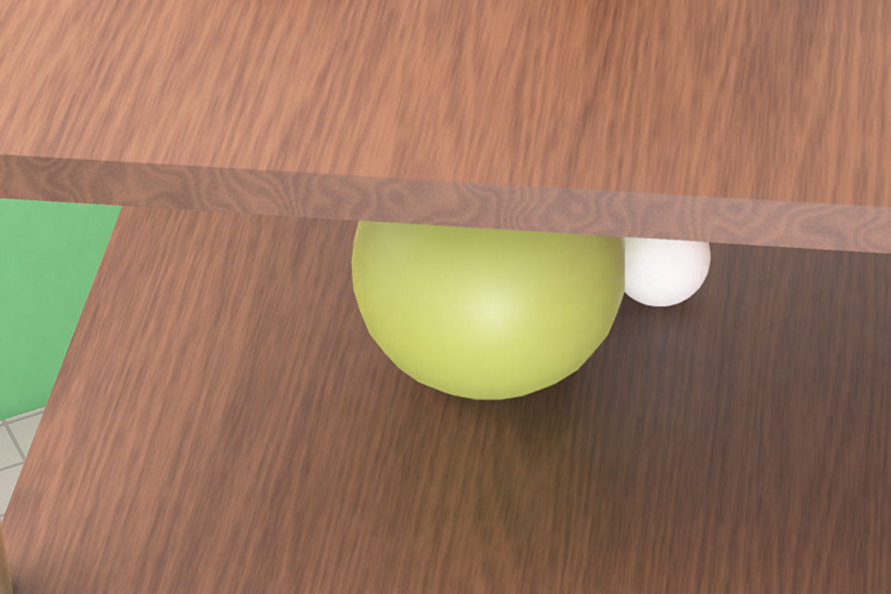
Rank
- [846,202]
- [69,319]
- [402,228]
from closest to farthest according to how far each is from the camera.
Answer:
[846,202] → [402,228] → [69,319]

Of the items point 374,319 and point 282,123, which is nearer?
point 282,123

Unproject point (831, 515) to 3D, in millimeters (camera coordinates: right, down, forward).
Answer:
(102, 58, 802)

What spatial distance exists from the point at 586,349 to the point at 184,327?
12.6cm

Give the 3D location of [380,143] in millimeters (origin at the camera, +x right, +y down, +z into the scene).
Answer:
(-15, -35, 695)

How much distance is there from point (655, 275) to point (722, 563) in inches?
4.00

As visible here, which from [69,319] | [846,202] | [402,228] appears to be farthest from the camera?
[69,319]

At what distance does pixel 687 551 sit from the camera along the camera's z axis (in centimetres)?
79.3

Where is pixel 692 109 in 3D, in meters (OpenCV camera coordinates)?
(0.057, -0.043, 0.701)

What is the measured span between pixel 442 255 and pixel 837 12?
13.2 cm

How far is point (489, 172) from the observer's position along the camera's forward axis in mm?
684

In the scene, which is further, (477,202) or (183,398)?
(183,398)

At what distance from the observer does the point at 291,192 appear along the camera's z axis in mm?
691

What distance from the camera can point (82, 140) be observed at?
700 millimetres

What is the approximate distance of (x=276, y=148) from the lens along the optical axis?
694mm

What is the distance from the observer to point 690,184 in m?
0.678

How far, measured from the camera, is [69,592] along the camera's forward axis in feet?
2.590

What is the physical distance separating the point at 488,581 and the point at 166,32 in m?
0.168

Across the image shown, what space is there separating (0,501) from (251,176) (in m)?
0.605

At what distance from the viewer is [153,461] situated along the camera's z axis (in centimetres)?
82.8

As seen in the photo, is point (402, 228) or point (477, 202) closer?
point (477, 202)

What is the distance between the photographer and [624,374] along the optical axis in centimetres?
85.1

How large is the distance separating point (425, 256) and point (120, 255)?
136mm
